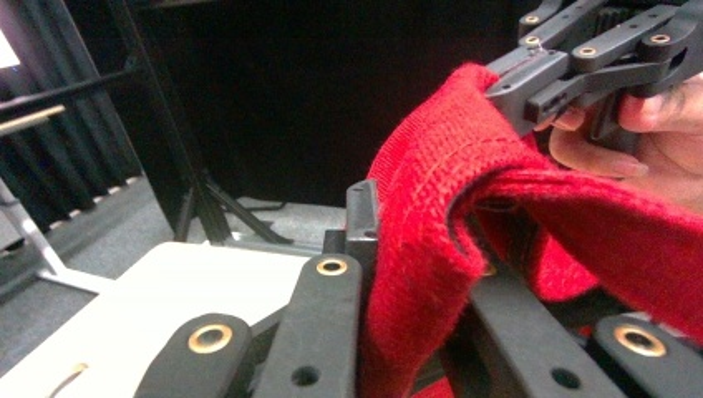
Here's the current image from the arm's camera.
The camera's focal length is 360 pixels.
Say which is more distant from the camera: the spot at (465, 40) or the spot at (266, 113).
The spot at (266, 113)
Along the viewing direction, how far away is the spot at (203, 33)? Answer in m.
About 1.32 m
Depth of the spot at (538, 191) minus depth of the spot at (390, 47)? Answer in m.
About -1.08 m
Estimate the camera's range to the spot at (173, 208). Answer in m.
About 1.53 m
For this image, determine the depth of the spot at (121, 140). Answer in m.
About 2.27 m
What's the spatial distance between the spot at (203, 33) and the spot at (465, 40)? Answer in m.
About 0.93 m
